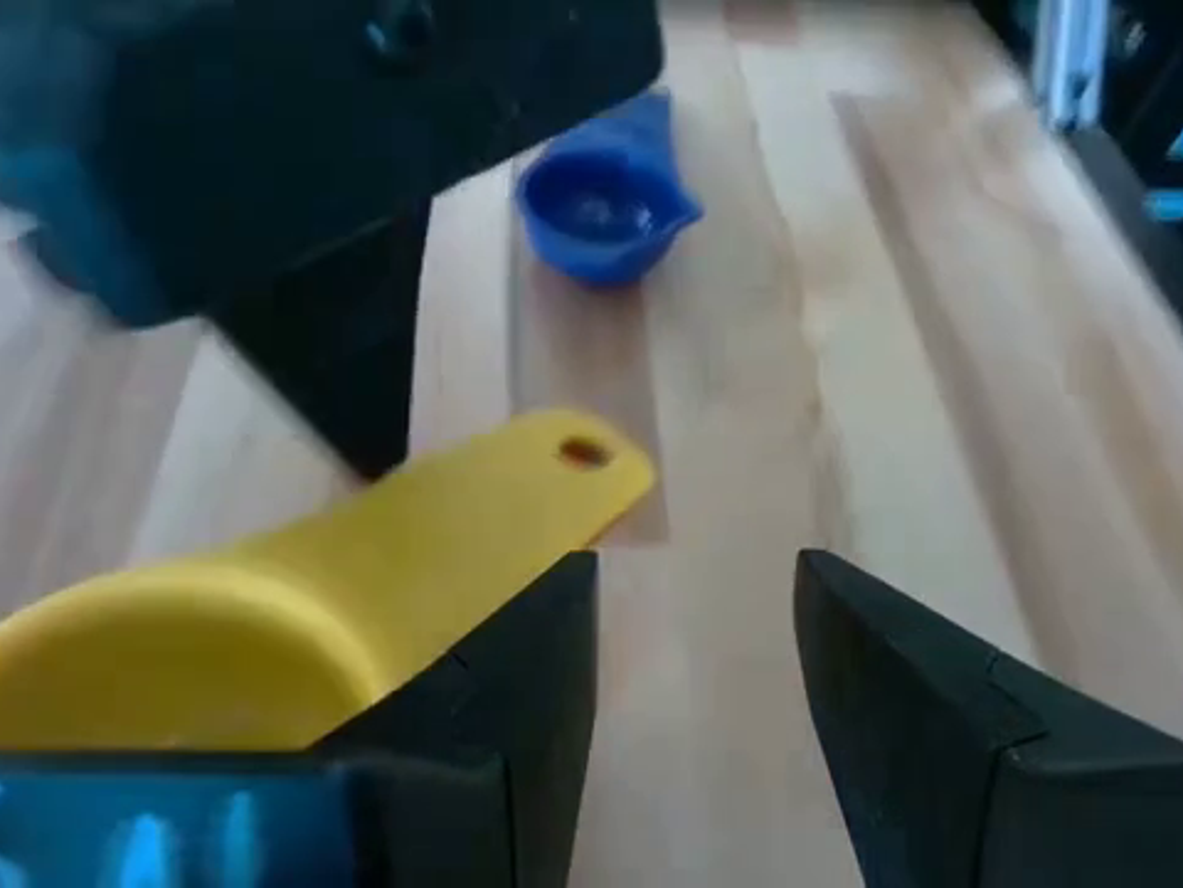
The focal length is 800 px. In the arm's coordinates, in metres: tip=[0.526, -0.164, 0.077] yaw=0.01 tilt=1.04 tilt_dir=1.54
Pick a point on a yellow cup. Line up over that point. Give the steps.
Yellow cup: at (213, 627)
Spot straight below the gripper: (652, 778)
Offset right in the picture ≈ -0.073 m
Offset up in the picture ≈ 0.002 m
Picture right, in the arm's axes = (cos(yaw), sin(yaw)) = (cos(0.01), sin(0.01)) = (1.000, 0.010)
Picture up, in the arm's axes = (-sin(yaw), cos(yaw)) = (-0.010, 1.000)
Move = offset right × picture right + offset up × picture up = -0.073 × (1.000, 0.010) + 0.002 × (-0.010, 1.000) = (-0.073, 0.001) m
Goal = tip + move = (0.526, -0.164) + (-0.073, 0.001) = (0.453, -0.163) m
Distance to move = √((-0.073)² + 0.001²) = 0.073 m
Lined up to begin with (within 0.02 m)? 0.073 ≥ 0.02, so no
